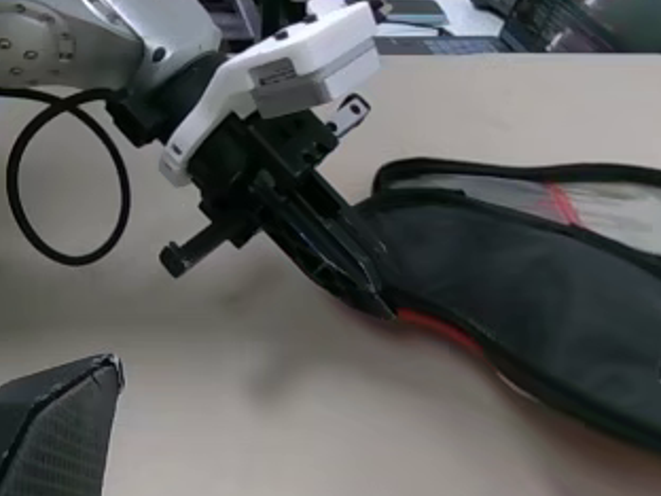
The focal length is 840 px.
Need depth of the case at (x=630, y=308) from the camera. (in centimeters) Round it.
41
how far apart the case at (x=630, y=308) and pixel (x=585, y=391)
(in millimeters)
71
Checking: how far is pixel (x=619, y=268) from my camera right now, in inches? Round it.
17
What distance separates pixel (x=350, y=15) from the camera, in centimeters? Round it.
34
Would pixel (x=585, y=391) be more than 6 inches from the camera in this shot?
yes
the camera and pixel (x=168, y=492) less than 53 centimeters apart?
yes
